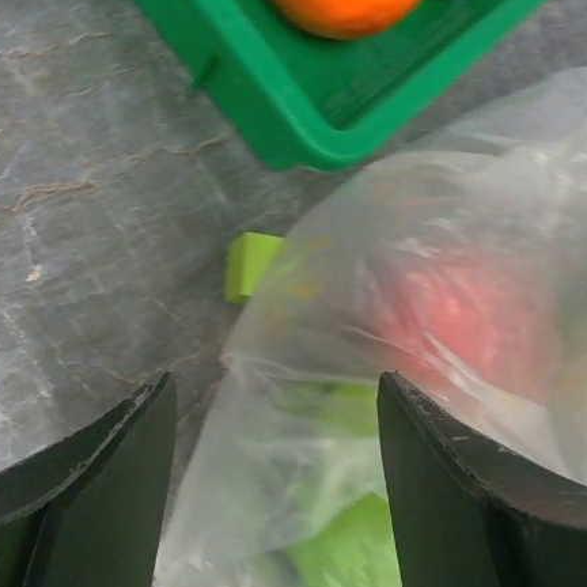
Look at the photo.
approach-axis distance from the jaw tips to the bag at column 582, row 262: 3.0 inches
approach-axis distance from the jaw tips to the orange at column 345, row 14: 6.5 inches
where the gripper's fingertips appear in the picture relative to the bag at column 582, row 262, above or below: Below
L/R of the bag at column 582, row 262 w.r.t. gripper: Right
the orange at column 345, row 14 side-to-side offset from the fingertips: 1.1 inches right
